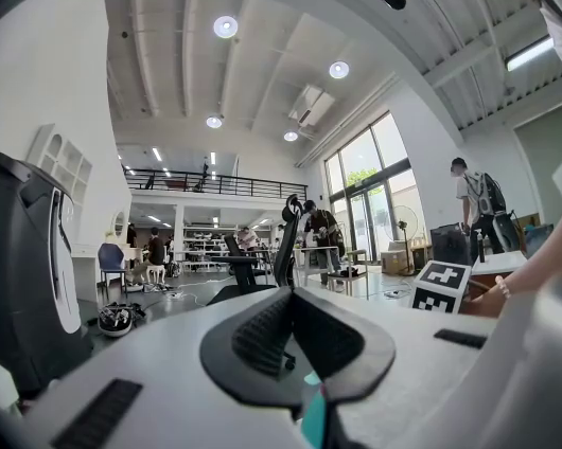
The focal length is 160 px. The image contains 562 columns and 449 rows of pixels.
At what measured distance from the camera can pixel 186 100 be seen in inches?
180.92

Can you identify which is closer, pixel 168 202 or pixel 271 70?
pixel 271 70

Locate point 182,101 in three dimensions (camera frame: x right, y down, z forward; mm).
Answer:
(-3968, -4769, 4692)

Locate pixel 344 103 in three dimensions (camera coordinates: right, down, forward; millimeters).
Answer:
(2339, -4540, 4723)

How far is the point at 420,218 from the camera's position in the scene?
3.071 metres

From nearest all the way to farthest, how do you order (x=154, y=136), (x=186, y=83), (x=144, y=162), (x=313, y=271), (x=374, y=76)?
(x=313, y=271) < (x=374, y=76) < (x=186, y=83) < (x=154, y=136) < (x=144, y=162)

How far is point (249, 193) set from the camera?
659.5cm

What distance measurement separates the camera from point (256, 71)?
12.691 feet

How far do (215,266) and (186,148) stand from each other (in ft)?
16.701

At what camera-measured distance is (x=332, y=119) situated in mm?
5395

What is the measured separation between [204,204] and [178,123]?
152.64 inches

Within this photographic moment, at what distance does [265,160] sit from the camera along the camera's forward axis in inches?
273.94

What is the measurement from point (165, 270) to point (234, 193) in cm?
381.8

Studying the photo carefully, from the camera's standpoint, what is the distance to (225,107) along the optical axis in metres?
5.219

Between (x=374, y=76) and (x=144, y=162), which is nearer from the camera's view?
(x=374, y=76)

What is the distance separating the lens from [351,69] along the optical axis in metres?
3.482

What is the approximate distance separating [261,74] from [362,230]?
20.807ft

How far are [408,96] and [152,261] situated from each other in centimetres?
736.8

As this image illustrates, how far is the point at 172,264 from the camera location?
427.4 cm

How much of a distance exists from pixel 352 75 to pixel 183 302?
24.178ft

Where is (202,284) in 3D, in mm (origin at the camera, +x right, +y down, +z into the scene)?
(-1894, 1456, 3558)

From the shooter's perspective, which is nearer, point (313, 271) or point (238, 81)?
point (313, 271)

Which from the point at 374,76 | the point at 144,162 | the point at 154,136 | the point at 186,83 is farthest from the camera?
the point at 144,162
